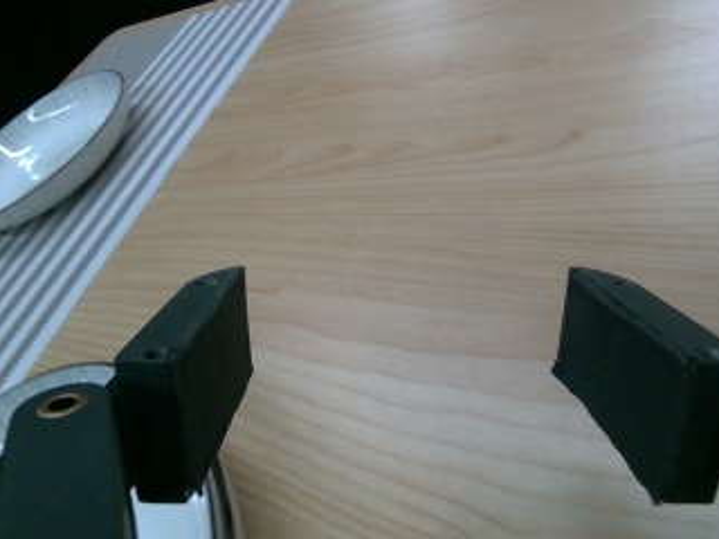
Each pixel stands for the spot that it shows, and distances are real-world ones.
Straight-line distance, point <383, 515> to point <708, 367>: 4.6 inches.
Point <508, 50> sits 10.5 inches from the camera.
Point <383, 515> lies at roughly 6.1 inches from the camera.
